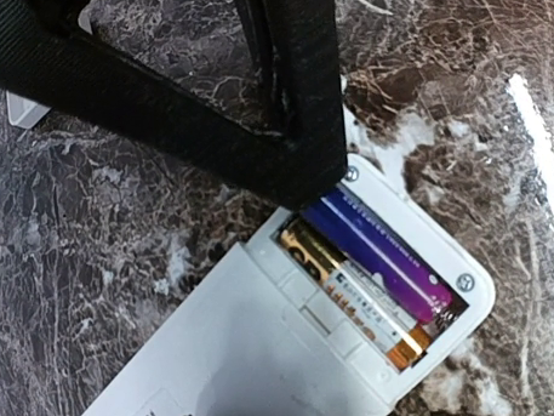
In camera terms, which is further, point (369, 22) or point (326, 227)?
point (369, 22)

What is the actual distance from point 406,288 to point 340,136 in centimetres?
3.6

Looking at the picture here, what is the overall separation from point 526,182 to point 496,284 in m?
0.027

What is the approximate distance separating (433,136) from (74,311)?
0.446 feet

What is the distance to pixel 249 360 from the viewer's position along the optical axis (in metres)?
0.094

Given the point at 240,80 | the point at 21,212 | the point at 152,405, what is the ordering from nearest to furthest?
the point at 152,405 → the point at 240,80 → the point at 21,212

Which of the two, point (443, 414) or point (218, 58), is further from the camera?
point (218, 58)

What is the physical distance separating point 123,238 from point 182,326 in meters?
0.049

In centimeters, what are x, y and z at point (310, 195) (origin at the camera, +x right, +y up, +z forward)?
(0.7, 0.2, 8.4)

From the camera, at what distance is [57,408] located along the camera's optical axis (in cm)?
13.7

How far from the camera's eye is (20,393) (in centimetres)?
14.8

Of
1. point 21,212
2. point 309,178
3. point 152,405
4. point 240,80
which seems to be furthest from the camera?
point 21,212

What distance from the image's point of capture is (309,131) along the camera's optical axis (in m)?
0.075

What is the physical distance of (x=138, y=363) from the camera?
0.347 feet

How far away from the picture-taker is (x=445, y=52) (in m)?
0.106

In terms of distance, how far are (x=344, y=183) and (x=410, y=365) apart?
44 mm

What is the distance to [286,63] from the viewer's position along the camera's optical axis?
67mm

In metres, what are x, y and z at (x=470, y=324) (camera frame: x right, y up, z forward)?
(0.042, -0.025, 0.081)

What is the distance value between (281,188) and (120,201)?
0.082 meters

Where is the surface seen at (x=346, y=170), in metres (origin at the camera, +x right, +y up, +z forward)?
(0.014, 0.008, 0.084)

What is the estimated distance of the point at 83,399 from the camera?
133 millimetres

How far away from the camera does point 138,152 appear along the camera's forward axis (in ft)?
0.461

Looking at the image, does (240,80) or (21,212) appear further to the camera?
(21,212)
